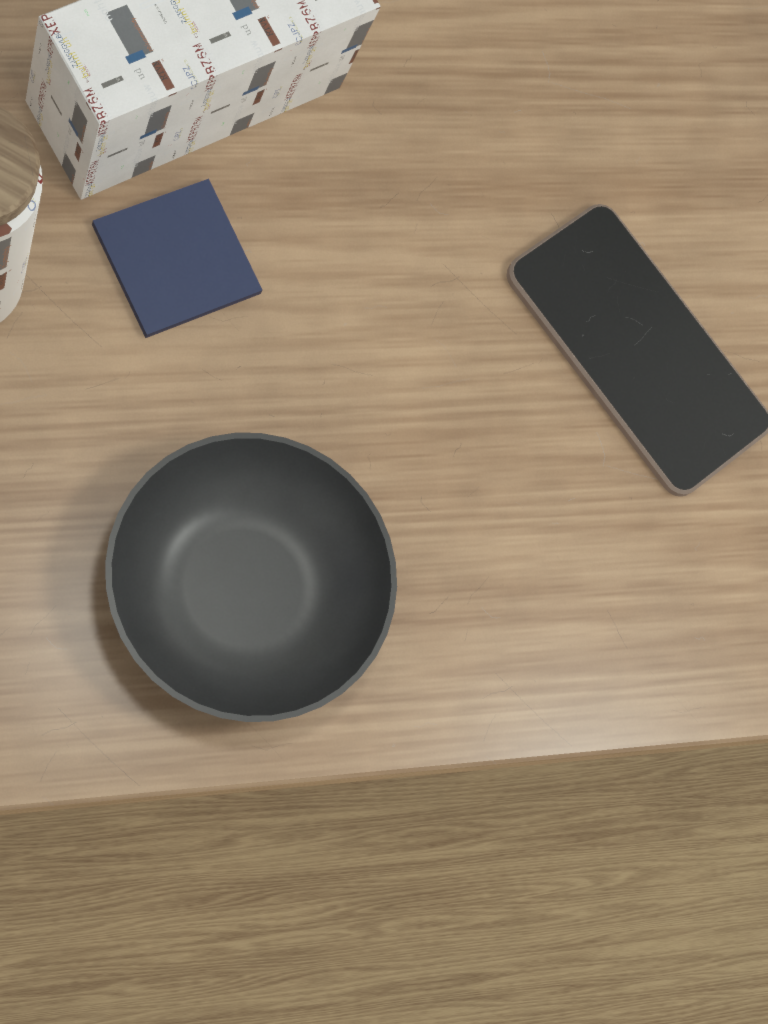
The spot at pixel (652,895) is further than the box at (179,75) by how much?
Around 0.743m.
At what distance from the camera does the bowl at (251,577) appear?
Around 0.970m.
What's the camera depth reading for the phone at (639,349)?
Around 1.050m.
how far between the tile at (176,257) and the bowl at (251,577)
Around 0.173m.
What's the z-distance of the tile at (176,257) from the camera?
Around 0.999m.
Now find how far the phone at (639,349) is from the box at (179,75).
Around 0.294m.
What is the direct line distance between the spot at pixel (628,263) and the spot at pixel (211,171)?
Around 0.234m.
